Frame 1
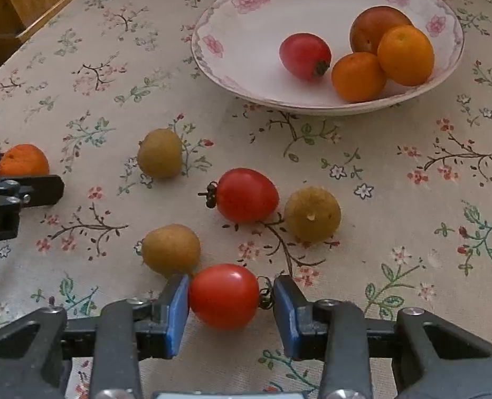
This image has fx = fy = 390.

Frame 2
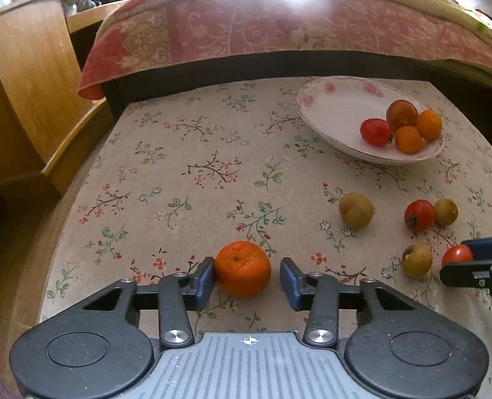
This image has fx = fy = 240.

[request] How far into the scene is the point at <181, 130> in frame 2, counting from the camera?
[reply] 28.5 centimetres
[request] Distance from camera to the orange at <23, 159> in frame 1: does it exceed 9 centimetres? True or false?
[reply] true
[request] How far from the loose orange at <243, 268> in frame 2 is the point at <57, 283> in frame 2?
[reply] 17.1 centimetres
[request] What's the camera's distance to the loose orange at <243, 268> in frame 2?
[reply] 13.3 centimetres
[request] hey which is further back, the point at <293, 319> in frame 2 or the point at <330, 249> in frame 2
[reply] the point at <330, 249> in frame 2
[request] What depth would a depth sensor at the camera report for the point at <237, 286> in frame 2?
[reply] 13.2 centimetres
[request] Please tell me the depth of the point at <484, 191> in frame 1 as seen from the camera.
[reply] 18.2 centimetres
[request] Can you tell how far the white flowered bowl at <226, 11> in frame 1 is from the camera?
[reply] 27.4 centimetres
